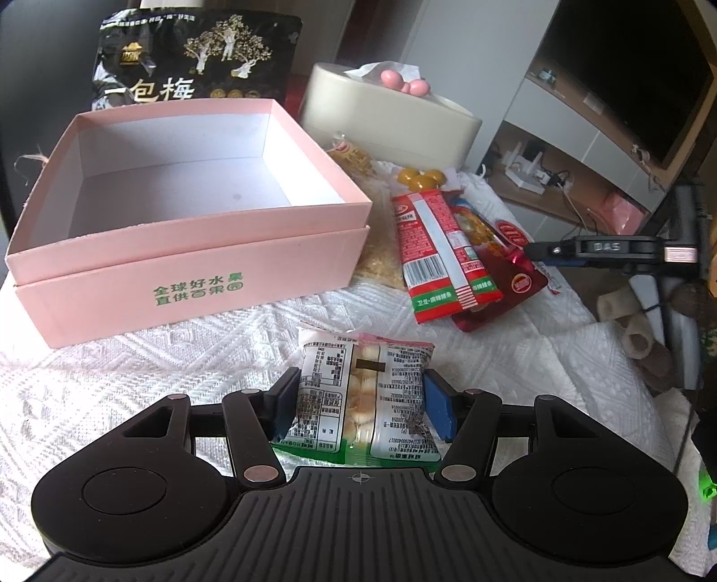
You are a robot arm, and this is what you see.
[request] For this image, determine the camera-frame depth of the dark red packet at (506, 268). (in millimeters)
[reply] 250 millimetres.
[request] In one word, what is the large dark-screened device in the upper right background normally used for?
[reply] Viewing
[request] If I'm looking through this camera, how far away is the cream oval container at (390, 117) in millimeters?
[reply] 353 millimetres.
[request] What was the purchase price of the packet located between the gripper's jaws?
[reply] The purchase price of the packet cannot be determined from the photo.
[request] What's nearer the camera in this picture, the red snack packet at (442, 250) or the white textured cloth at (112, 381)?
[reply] The white textured cloth.
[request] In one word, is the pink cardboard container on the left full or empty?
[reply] Empty
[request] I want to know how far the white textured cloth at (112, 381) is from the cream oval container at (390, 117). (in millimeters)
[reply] 372 millimetres.
